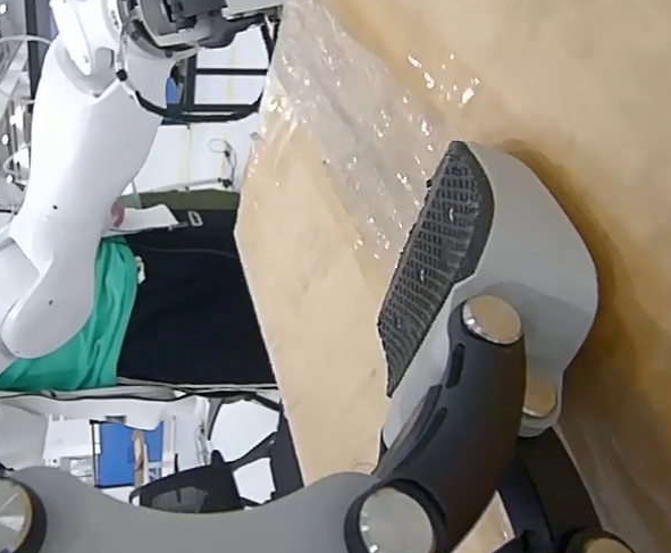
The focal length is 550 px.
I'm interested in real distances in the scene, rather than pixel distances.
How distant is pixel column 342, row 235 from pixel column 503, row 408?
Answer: 11.3 cm
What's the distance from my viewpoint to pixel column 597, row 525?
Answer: 8.8 cm
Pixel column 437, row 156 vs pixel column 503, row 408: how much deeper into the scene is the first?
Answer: 5.4 cm
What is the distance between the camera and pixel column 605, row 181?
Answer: 9.4 cm
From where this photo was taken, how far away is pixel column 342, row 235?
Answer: 18.8 cm
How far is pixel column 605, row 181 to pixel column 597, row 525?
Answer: 4.9 cm
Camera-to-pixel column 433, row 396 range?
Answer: 8.2 cm
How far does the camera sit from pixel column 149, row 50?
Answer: 33.0 cm
